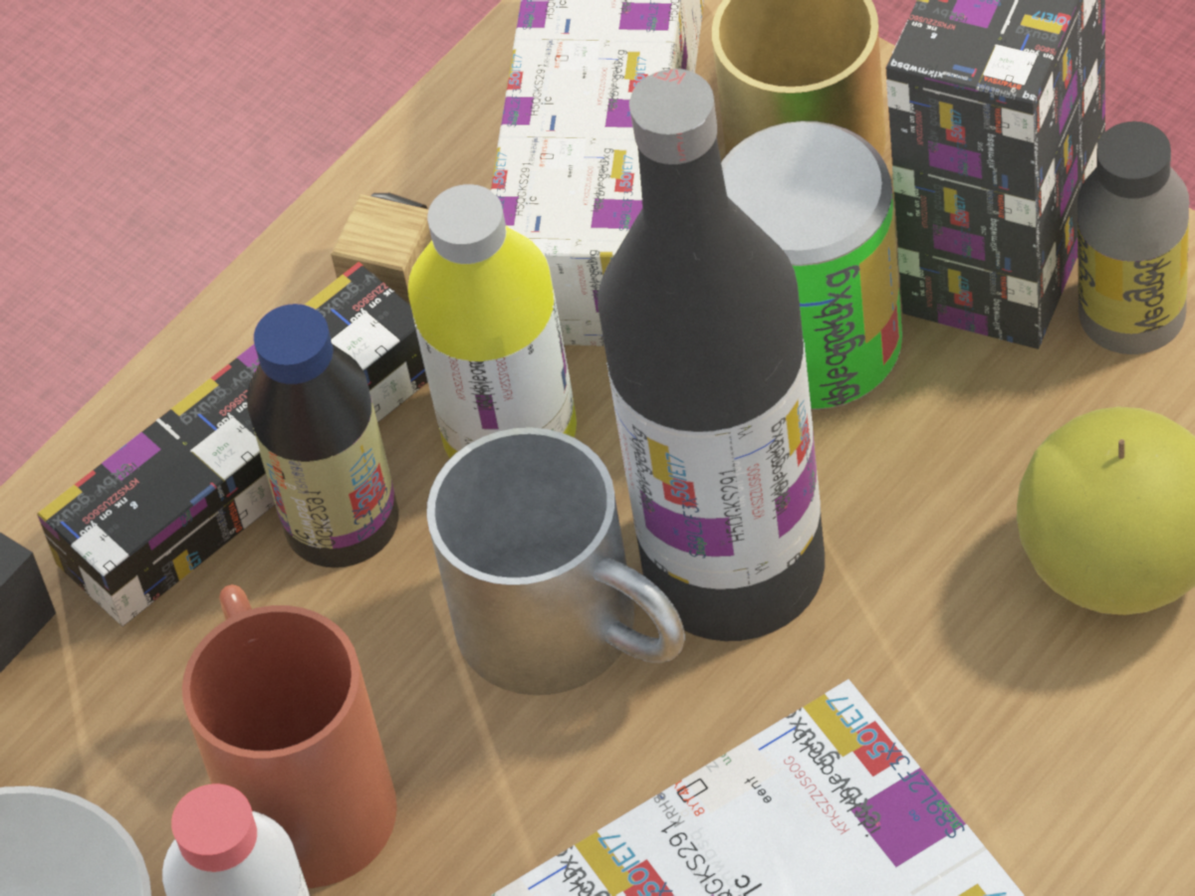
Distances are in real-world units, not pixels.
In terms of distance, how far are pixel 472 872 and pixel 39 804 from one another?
17.5cm

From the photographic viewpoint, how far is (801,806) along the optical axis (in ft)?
5.314

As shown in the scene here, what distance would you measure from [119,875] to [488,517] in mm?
211

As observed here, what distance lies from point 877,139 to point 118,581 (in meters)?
0.389

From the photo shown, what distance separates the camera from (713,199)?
1.496m

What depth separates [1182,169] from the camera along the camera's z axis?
264.7 centimetres

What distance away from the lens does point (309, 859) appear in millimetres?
1626

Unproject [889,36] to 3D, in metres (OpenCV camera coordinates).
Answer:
(0.194, -0.273, 2.735)

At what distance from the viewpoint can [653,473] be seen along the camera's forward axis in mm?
1605

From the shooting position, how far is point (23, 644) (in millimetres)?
1722

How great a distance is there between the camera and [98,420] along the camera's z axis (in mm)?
1787

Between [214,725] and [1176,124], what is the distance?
47.68 inches

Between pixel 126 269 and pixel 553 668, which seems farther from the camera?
pixel 126 269

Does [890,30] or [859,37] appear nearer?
[859,37]

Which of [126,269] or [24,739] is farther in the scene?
[126,269]

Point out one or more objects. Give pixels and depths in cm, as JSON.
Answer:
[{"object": "mug", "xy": [533, 530], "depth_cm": 171.5}, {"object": "block", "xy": [382, 241], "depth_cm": 178.4}]

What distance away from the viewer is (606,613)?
5.451 feet

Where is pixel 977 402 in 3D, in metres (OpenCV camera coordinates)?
(0.161, -0.019, 1.746)
